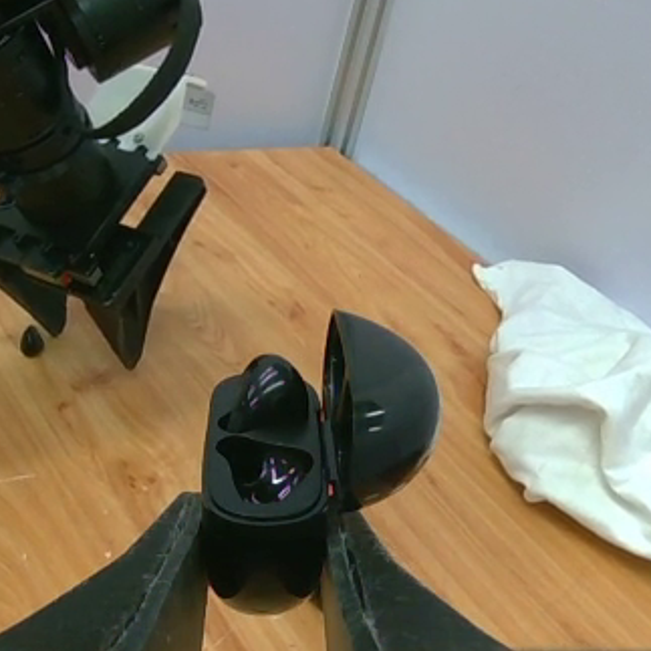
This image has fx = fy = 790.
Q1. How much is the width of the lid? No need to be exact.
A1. It's about 2 centimetres across.

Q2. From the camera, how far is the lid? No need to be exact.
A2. 12 centimetres or so.

